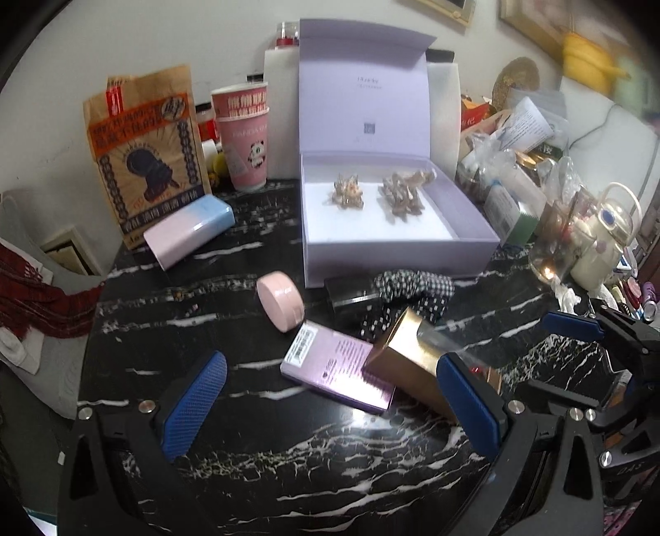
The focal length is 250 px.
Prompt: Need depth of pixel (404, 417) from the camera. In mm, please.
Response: about 179 mm

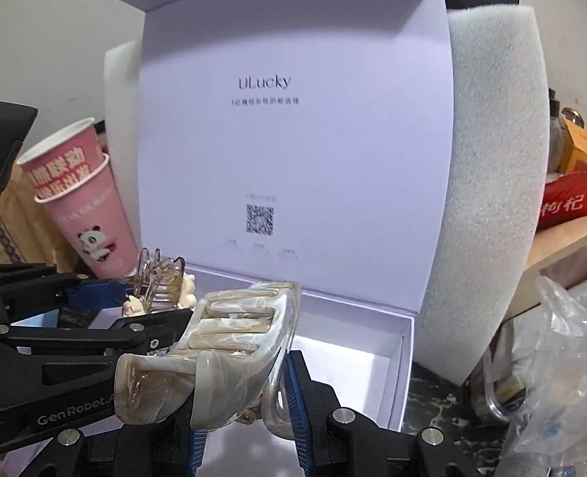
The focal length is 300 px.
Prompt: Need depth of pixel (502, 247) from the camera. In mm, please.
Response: about 134 mm

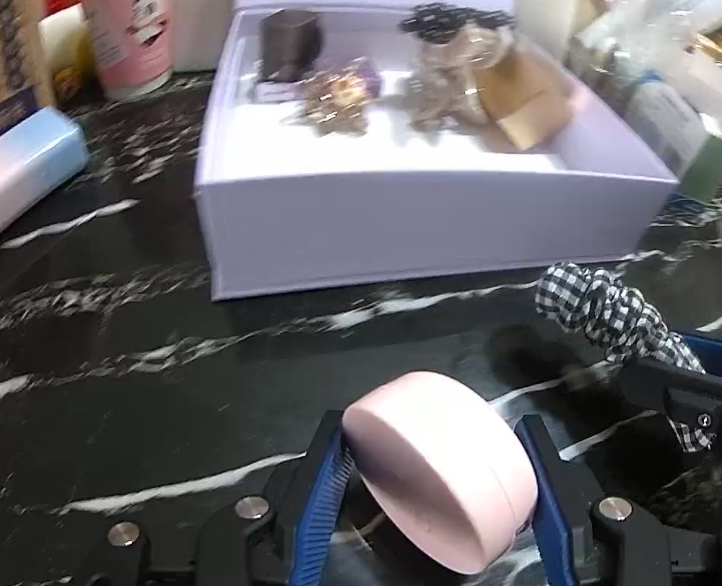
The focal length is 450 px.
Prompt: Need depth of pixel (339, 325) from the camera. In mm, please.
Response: about 182 mm

